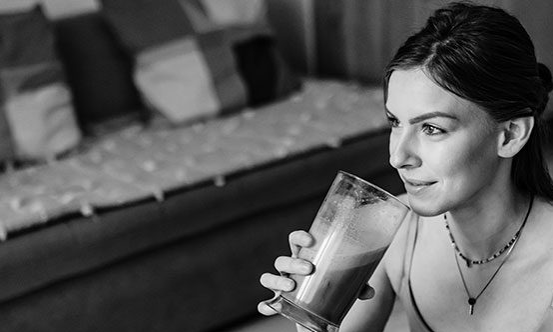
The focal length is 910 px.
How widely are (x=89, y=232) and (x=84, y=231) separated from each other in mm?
13

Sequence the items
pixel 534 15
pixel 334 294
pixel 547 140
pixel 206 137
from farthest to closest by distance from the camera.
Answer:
pixel 534 15 → pixel 206 137 → pixel 547 140 → pixel 334 294

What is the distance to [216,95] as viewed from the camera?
9.87ft

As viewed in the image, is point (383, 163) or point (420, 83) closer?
point (420, 83)

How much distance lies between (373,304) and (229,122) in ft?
5.36

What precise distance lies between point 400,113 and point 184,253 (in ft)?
4.26

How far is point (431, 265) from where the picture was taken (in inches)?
53.6

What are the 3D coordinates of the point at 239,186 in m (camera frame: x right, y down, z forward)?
(-0.10, 0.06, 2.42)

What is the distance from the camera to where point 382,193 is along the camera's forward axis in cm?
110

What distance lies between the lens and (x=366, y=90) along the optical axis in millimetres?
3200

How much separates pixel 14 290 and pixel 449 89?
129cm

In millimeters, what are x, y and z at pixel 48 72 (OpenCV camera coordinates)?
(-691, -282, 2751)

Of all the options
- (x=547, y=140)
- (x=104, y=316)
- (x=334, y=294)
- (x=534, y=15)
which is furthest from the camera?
(x=534, y=15)

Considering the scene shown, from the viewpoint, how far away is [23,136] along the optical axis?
2.66 metres

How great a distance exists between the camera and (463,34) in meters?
1.17

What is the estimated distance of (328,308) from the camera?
113 cm

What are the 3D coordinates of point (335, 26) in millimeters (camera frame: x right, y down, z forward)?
(228, -534, 3523)

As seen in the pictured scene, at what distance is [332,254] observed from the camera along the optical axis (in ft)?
3.67

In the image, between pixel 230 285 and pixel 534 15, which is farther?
pixel 534 15

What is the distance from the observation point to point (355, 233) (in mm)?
1115

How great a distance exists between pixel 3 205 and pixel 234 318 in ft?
2.37

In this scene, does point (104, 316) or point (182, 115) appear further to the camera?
point (182, 115)
